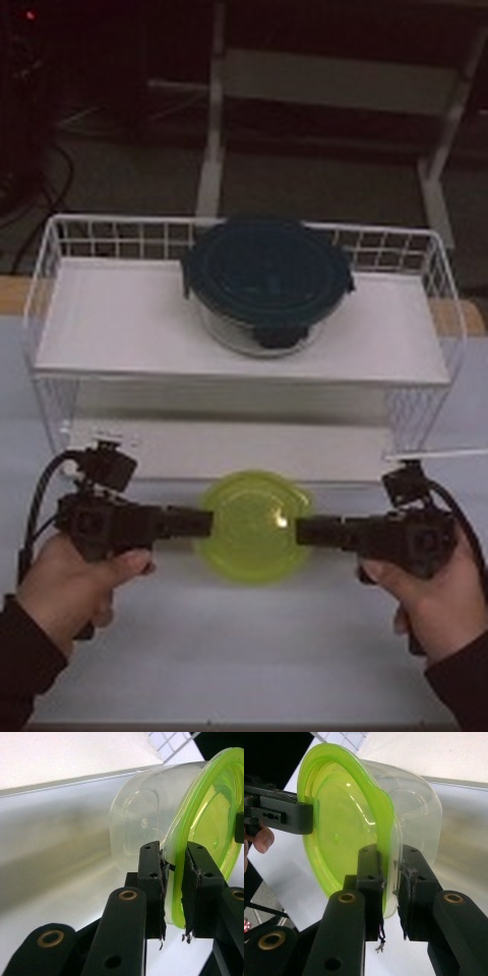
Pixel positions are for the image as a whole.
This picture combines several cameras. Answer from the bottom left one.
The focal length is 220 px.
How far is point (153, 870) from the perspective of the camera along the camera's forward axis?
0.082 metres

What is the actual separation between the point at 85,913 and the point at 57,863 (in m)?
0.049

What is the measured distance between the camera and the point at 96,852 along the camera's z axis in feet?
0.737

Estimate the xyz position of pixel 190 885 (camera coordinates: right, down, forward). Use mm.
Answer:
(27, 13, 84)

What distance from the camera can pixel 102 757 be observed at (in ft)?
0.845

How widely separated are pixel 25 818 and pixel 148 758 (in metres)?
0.195

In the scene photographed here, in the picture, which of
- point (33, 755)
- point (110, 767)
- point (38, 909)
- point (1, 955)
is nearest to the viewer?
point (1, 955)

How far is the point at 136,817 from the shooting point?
0.165 metres

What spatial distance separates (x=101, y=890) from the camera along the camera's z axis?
0.213 meters

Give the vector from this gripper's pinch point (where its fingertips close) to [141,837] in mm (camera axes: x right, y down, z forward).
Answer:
(-9, -20, 56)

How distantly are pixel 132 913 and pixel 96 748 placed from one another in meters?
0.240

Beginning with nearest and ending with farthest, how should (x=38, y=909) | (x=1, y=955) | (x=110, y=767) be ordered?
(x=1, y=955) → (x=38, y=909) → (x=110, y=767)

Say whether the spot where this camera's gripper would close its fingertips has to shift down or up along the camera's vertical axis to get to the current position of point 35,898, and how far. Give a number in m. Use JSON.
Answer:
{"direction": "down", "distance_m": 0.026}

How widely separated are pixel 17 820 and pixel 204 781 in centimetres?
15.6

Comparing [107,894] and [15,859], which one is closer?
[15,859]

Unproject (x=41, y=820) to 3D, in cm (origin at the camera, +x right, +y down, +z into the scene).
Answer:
(-7.0, -3.0, 20.4)

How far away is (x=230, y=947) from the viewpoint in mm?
65

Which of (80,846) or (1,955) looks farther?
(80,846)

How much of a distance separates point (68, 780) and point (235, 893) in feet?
0.646

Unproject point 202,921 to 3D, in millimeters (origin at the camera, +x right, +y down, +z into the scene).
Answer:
(29, 25, 77)

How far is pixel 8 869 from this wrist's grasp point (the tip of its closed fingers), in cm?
12.6

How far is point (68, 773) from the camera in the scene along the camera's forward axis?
0.730 feet

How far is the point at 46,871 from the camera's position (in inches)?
7.52

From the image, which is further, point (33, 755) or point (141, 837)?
point (33, 755)

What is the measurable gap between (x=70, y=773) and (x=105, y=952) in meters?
0.207

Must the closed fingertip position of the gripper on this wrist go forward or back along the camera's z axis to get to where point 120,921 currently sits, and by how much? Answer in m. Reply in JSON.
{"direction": "back", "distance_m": 0.051}

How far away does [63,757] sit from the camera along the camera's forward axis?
0.225m
